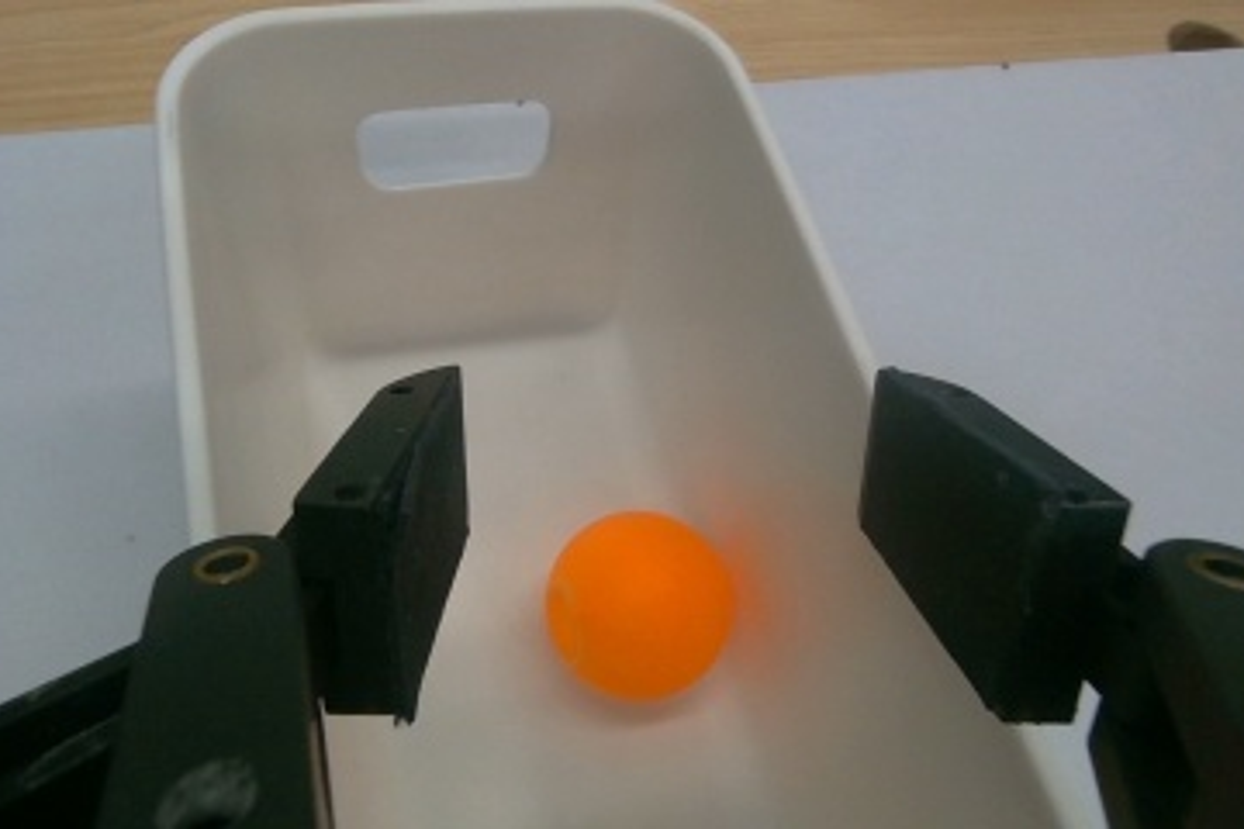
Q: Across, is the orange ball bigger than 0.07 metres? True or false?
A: False.
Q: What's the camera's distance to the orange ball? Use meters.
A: 0.163 metres.
